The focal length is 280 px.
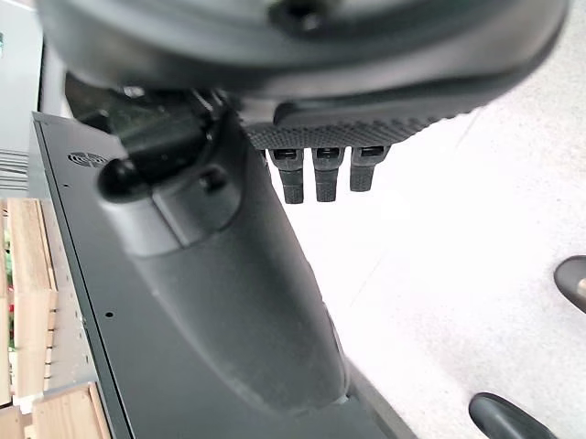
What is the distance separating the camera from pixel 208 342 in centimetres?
6.1

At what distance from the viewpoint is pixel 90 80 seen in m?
0.048

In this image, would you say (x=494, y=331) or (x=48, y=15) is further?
(x=494, y=331)

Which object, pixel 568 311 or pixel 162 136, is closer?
pixel 162 136

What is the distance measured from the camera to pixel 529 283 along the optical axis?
39.3 centimetres

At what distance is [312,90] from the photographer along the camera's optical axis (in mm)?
51

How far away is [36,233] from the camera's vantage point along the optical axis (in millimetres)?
702

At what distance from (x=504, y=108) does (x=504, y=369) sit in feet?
1.279

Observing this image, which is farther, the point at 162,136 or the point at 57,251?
the point at 57,251

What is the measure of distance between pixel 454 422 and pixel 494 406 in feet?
0.247

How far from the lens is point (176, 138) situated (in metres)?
0.050

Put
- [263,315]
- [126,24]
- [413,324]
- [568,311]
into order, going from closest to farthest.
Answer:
[126,24] < [263,315] < [568,311] < [413,324]

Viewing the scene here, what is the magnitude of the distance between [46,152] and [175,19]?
1.074 meters

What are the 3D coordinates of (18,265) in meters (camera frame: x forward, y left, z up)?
(0.612, 0.608, -0.085)

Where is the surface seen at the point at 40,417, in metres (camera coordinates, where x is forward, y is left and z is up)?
(0.326, 0.302, -0.230)

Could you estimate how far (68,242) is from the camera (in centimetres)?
56.3

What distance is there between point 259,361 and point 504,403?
528 mm

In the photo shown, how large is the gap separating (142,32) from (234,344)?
5.9cm

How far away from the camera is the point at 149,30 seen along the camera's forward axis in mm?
40

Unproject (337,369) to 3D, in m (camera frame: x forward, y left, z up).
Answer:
(0.076, -0.013, -0.039)

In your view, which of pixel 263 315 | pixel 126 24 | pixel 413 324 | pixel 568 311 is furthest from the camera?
pixel 413 324

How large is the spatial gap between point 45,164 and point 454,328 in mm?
1064

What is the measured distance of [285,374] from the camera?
0.218 feet
